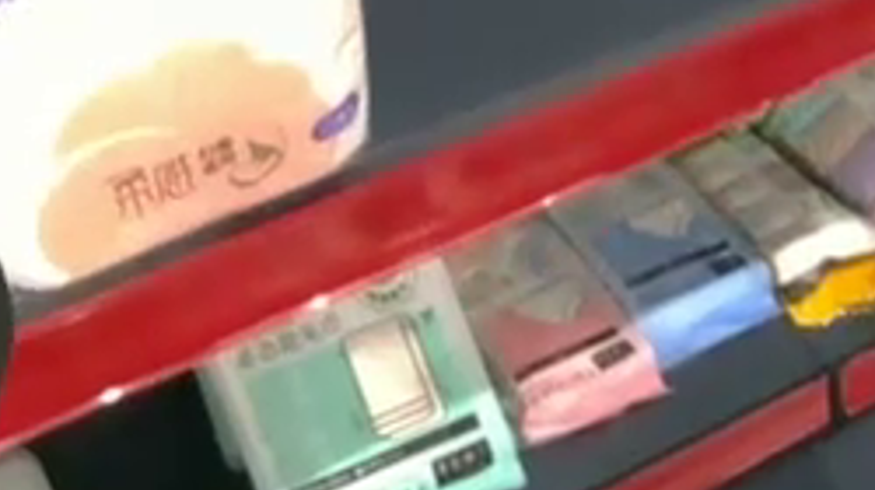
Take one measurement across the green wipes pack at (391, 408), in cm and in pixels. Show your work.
Physical span ≈ 17.4 cm
Edges: (249, 474), (481, 367)
Apparent span = sqrt((481 - 249)^2 + (474 - 367)^2) = 255 px
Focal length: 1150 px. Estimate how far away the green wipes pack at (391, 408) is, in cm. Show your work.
Distance = focal length * physical span / apparent span = 1150 * 17.4 / 255 = 78.5 cm
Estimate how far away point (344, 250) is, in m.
0.435
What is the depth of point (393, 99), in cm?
44.1
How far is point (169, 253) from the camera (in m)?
0.410
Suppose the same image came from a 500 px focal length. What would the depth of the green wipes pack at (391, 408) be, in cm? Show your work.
Distance = focal length * physical span / apparent span = 500 * 17.4 / 255 = 34.1 cm
